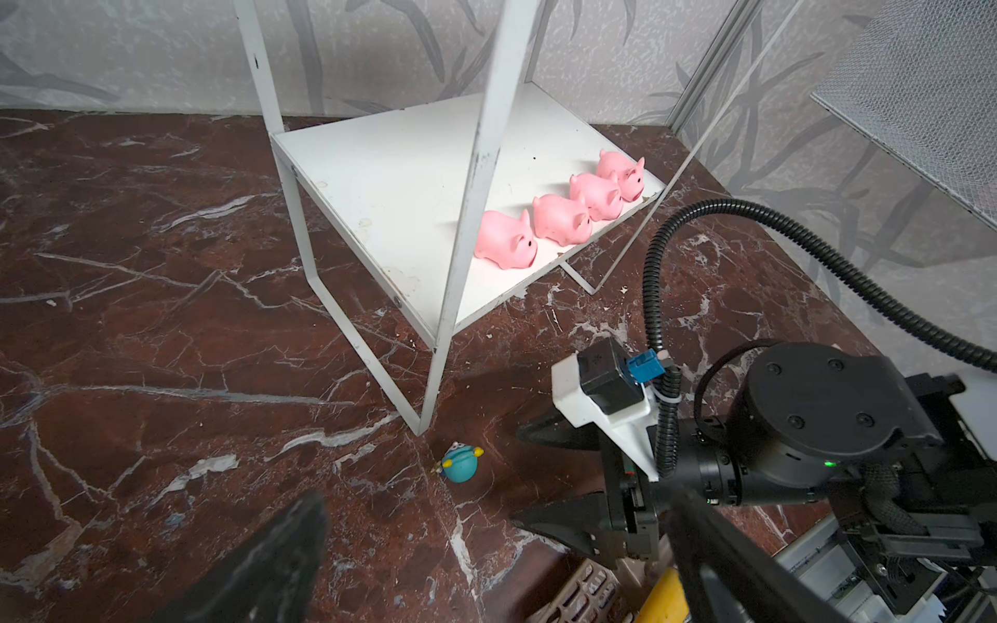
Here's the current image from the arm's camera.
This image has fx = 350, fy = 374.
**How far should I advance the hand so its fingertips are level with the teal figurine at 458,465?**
Roughly 13.9 centimetres ahead of the tips.

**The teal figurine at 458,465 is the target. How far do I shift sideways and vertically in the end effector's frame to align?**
It's 2.8 centimetres to the left and 14.4 centimetres down.

